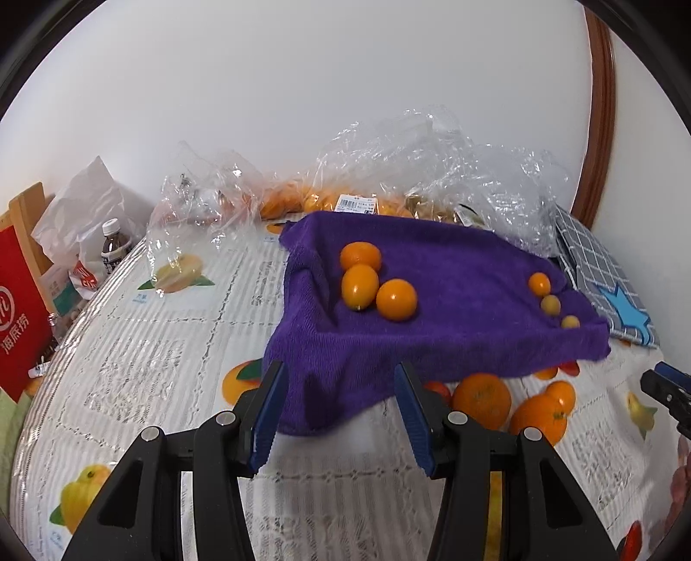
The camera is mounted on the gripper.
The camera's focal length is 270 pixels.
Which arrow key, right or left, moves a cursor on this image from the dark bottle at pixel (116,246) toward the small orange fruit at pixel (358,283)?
right
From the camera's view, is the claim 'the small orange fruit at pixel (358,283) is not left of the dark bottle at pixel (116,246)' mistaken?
no
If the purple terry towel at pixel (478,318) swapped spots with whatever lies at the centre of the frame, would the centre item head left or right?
right
